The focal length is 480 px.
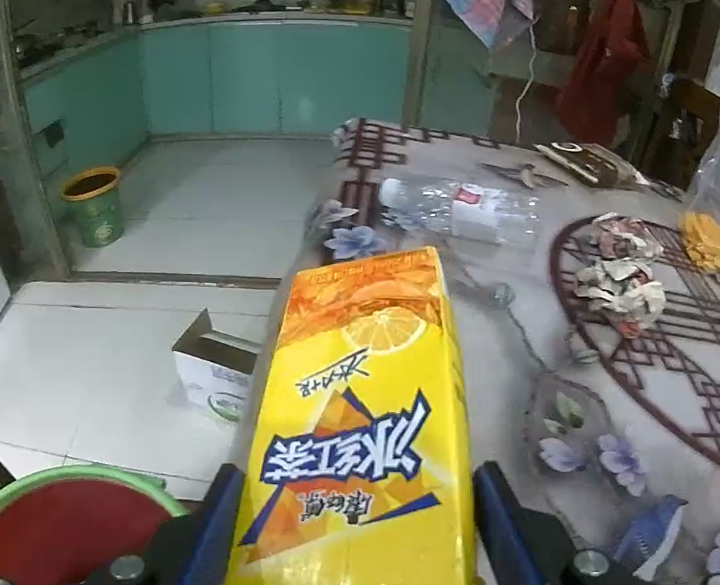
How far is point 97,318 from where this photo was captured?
1442 millimetres

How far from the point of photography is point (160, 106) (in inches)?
100.47

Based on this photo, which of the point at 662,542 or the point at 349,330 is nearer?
the point at 349,330

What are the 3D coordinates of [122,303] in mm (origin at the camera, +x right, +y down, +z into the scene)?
(-825, 20, 1508)

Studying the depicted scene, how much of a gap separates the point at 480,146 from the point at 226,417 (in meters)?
0.882

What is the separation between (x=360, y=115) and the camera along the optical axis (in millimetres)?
2628

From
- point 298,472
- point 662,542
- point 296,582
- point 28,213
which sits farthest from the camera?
point 28,213

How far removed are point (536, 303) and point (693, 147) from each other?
959 mm

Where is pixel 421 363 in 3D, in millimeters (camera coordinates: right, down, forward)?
(17, 20, 130)

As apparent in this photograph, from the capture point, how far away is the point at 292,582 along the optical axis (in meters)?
0.087

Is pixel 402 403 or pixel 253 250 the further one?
pixel 253 250

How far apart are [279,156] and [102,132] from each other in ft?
3.188

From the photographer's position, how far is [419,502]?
9.5cm

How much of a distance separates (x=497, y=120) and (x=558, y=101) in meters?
0.213

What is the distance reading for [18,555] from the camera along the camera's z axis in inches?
11.77

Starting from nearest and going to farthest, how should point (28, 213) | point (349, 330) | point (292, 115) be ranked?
point (349, 330), point (28, 213), point (292, 115)

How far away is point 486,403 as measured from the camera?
0.322 meters

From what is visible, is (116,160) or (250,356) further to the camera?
(116,160)

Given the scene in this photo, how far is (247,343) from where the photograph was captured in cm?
117.3

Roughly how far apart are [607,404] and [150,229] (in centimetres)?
193.0

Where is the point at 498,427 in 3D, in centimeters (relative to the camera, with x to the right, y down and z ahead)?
(9.5, 9.1, 30.6)

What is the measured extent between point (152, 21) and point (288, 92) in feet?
3.116

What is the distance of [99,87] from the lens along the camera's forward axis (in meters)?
1.961
